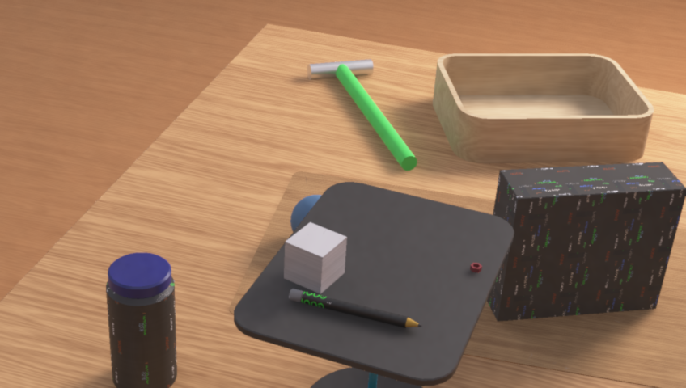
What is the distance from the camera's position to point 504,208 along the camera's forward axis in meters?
1.218

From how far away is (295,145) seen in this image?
160.4 cm

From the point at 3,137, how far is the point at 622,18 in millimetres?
2331

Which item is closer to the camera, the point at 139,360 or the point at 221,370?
the point at 139,360

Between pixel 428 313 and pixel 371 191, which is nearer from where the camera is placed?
pixel 428 313

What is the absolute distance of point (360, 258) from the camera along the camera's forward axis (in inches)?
40.46

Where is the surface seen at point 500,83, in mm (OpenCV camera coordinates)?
(262, -184, 1776)

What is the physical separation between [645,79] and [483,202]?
2291mm

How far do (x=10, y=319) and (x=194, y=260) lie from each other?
0.234m

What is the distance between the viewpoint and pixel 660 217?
122.7 centimetres

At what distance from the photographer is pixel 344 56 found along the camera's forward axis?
6.206ft

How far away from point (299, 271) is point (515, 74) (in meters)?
0.899

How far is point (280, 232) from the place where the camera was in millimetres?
1399

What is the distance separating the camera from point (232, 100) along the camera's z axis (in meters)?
1.720

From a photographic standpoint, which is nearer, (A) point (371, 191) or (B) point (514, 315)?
(A) point (371, 191)

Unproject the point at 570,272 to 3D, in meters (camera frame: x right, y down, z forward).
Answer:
(0.265, 0.091, 1.244)

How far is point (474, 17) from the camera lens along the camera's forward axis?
13.071 ft
